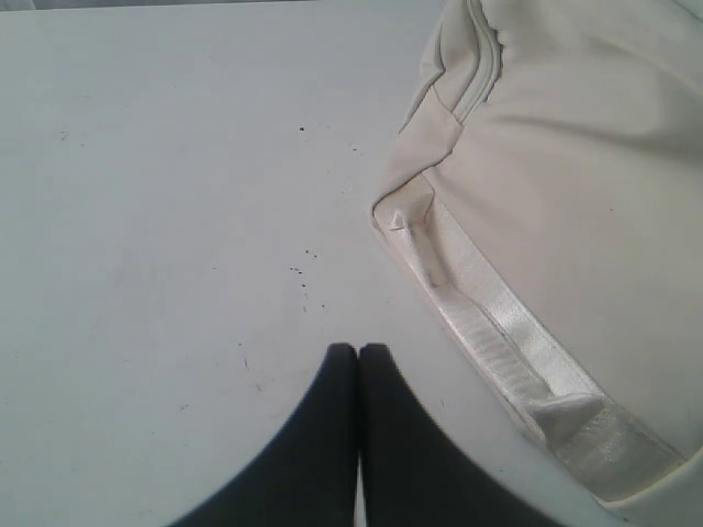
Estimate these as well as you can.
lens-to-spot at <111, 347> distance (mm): 282
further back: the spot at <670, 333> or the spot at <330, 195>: spot at <330, 195>
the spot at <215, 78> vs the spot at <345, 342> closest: spot at <345, 342>
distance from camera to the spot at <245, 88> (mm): 495
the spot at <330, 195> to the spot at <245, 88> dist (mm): 183
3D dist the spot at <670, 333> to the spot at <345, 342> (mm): 144
